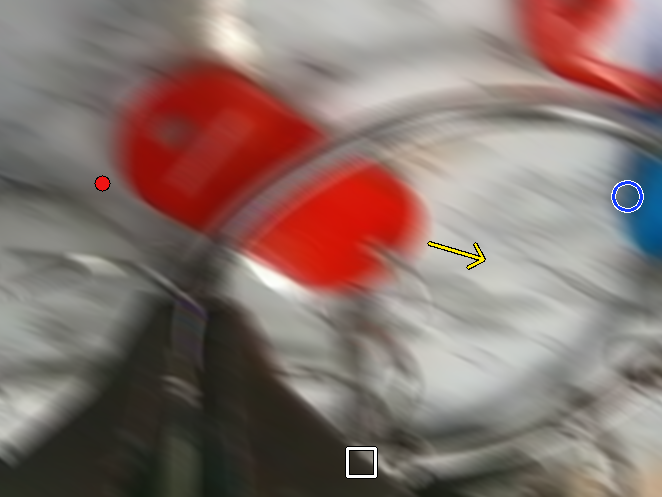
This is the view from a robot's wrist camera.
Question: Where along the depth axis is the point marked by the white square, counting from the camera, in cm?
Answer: Approximately 8.8 cm.

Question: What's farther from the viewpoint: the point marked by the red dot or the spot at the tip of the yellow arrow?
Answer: The more distant is the spot at the tip of the yellow arrow.

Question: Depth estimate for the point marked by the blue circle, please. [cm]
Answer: Around 15.8 cm.

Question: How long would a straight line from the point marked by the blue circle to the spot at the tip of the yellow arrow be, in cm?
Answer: 2.4 cm or so.

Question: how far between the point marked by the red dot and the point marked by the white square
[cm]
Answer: 6.5 cm

